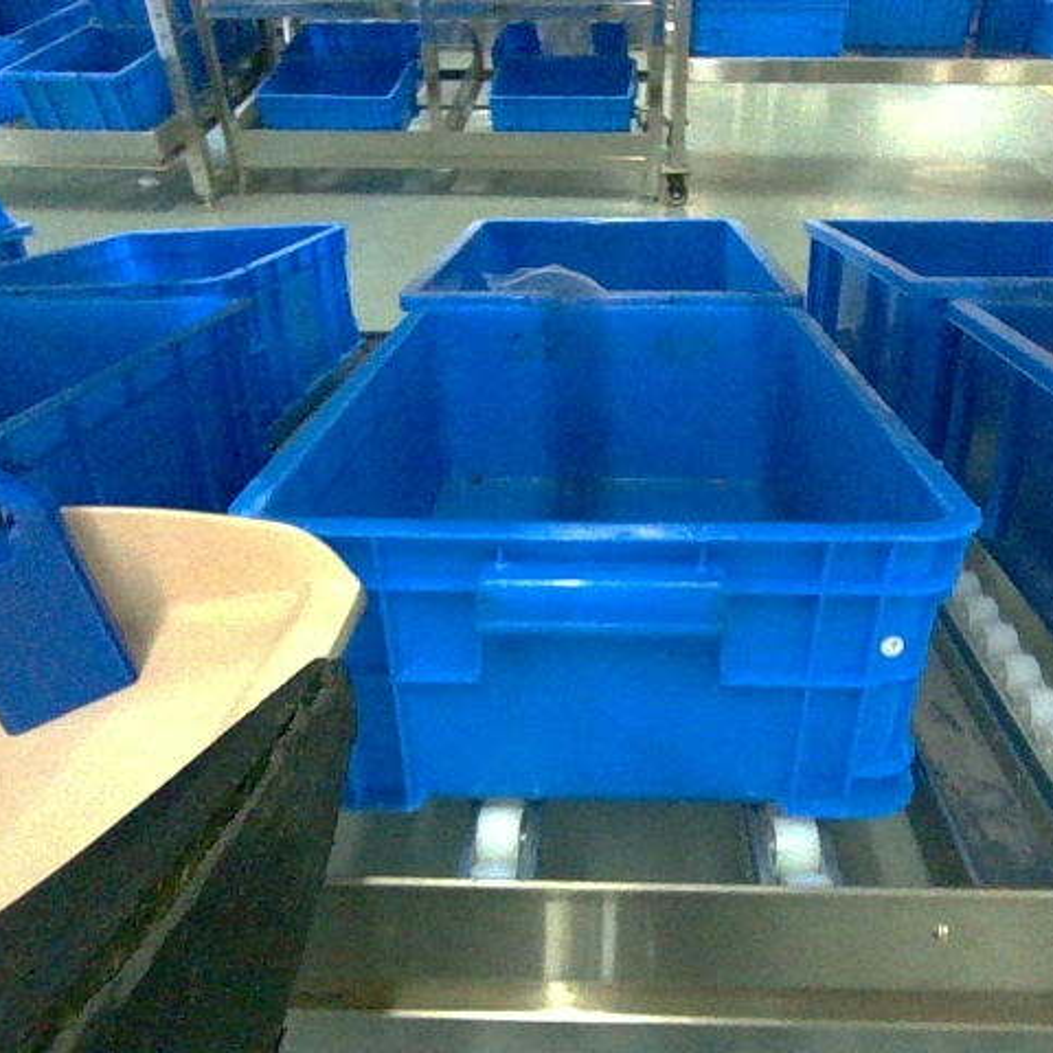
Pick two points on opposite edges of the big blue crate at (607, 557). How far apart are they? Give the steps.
True span ≈ 25.7 cm
Opposite edges: (340, 553), (958, 563)
Span in pixels = √((958 − 340)² + (563 − 553)²) = 618 px
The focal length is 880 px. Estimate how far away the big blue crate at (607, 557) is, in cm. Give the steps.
Distance from the camera = focal length × true span ÷ span in pixels = 880 × 25.7 ÷ 618 = 36.6 cm
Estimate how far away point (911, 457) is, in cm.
42.5
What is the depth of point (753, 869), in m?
0.45
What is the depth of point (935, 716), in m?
0.48
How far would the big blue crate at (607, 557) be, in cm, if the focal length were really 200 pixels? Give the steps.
Distance from the camera = focal length × true span ÷ span in pixels = 200 × 25.7 ÷ 618 = 8.3 cm
